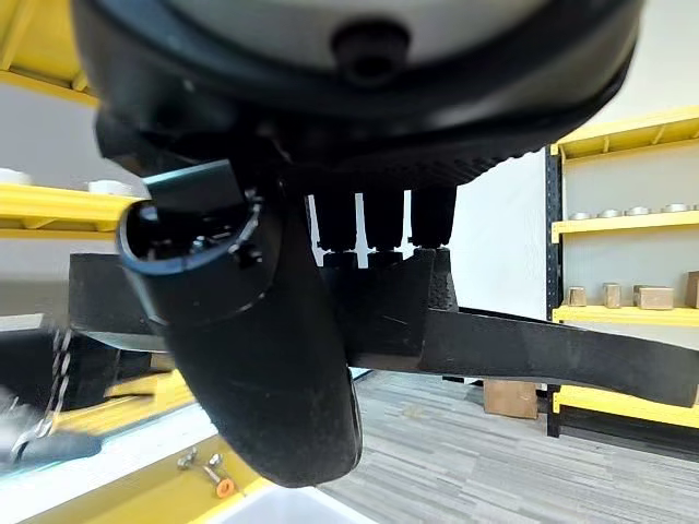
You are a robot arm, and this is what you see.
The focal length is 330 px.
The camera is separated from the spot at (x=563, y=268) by 1461 mm.
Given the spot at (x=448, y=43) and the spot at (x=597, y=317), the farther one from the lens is the spot at (x=597, y=317).
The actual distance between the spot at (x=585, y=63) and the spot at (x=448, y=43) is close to 21 mm.
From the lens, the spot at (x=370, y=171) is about 66 mm away.
